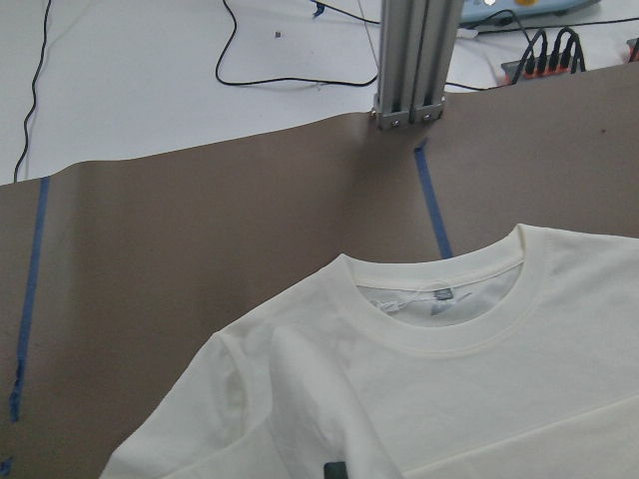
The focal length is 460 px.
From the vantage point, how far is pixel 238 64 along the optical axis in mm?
706

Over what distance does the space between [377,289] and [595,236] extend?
204 mm

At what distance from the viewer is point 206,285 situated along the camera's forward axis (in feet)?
1.430

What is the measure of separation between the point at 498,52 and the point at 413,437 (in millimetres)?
551

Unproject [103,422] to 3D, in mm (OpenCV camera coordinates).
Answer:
(-182, 152, 390)

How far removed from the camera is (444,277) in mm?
415

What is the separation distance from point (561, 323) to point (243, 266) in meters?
0.284

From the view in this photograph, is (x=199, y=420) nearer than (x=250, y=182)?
Yes

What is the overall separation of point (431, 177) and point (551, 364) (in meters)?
0.201

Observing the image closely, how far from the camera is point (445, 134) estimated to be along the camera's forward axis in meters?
0.483

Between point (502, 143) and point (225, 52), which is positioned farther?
point (225, 52)

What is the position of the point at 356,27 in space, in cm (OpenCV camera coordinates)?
(5.7, -33.0, 71.2)

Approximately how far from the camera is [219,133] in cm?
65.0

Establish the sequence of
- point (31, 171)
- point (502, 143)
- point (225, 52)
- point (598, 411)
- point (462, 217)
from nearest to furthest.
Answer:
point (598, 411) < point (462, 217) < point (502, 143) < point (31, 171) < point (225, 52)

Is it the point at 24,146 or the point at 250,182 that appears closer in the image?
the point at 250,182

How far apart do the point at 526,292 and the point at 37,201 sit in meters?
0.501

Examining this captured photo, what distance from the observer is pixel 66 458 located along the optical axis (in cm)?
38.0

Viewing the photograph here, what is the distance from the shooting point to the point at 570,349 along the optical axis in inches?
14.93

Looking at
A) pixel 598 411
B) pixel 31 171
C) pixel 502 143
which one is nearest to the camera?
pixel 598 411

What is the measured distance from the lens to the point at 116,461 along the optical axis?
37.3cm

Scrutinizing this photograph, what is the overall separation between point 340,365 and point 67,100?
605 mm

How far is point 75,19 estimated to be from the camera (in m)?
0.787

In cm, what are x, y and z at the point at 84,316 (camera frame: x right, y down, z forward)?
(-22.1, 7.0, 43.4)
